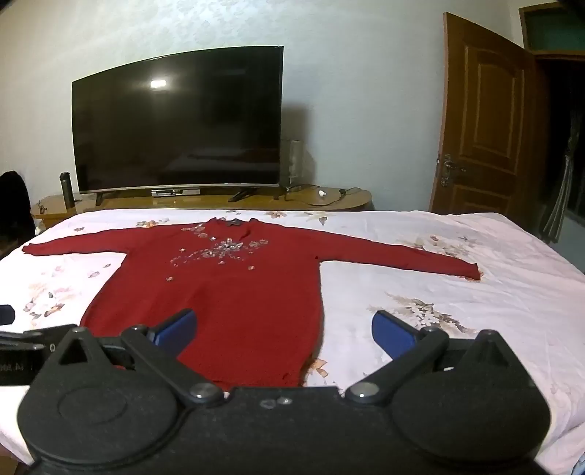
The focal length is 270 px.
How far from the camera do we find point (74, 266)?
509 millimetres

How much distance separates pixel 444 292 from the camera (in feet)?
1.60

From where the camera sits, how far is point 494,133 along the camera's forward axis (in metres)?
1.20

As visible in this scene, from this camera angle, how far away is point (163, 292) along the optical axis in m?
0.46

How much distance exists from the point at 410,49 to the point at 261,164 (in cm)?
118.4

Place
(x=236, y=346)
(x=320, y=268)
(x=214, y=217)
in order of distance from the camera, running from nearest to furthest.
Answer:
(x=236, y=346)
(x=320, y=268)
(x=214, y=217)

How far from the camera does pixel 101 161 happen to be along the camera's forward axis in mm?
1187

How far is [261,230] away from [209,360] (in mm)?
448

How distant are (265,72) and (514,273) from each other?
124.1 cm

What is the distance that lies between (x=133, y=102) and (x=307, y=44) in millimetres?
994

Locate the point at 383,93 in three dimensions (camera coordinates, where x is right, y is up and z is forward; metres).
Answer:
(0.581, 0.900, 1.319)

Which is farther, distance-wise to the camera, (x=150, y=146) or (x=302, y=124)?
(x=302, y=124)

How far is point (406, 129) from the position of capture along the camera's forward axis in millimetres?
1408

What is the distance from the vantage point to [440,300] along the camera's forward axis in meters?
0.46

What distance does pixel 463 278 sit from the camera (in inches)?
20.90

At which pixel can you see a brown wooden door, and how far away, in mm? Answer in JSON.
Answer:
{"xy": [486, 121], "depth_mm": 1178}

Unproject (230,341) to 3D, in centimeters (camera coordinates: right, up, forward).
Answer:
(-7.8, -13.6, 36.3)
